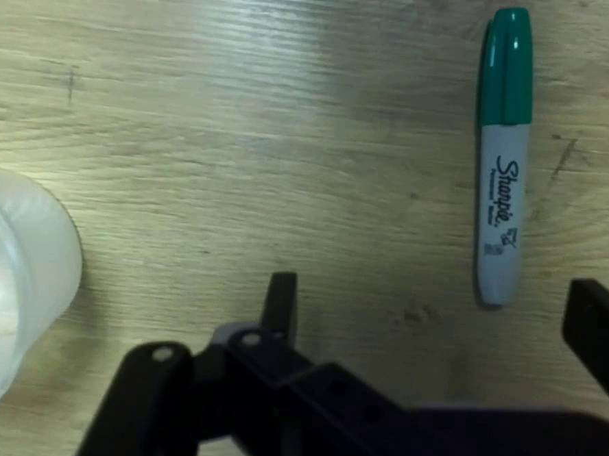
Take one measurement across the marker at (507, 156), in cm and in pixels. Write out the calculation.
Physical size ≈ 2.0 cm
Opposite edges: (480, 156), (526, 156)
Size in the image = 526 - 480 = 46 px
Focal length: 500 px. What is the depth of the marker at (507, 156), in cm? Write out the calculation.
Depth = focal length × physical size / size in the image = 500 × 2.0 / 46 = 21.7 cm
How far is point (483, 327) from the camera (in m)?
0.259
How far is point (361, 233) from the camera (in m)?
0.250
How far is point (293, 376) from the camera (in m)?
0.097
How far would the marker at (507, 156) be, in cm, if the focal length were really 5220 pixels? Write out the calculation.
Depth = focal length × physical size / size in the image = 5220 × 2.0 / 46 = 227.0 cm
